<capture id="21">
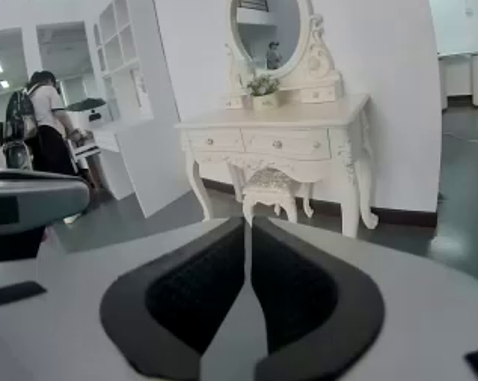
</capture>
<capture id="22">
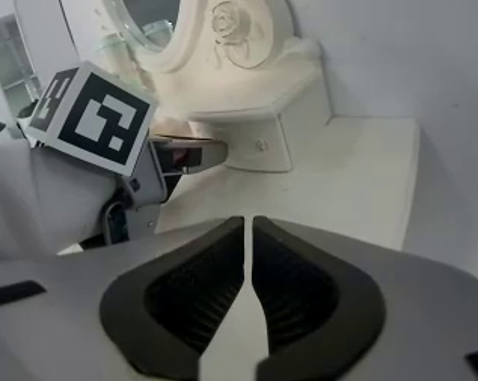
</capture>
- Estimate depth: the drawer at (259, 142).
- I'd estimate 0.25 m.
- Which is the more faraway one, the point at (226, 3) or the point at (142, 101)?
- That would be the point at (226, 3).
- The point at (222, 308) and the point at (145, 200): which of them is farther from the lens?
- The point at (145, 200), I'd say.
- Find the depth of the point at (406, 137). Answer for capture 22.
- Estimated at 0.23 m.
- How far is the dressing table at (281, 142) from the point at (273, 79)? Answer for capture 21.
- It's about 0.37 m.
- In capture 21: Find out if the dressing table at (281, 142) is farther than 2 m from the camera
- no
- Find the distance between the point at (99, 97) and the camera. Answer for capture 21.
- 2.65 m from the camera.
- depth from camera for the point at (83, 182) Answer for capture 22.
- I'd say 0.15 m.
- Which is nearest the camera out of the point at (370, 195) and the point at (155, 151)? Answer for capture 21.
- Closer: the point at (370, 195)
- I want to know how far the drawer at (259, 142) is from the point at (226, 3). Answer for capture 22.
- 0.22 m or so.
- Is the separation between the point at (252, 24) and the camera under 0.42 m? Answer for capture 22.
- yes
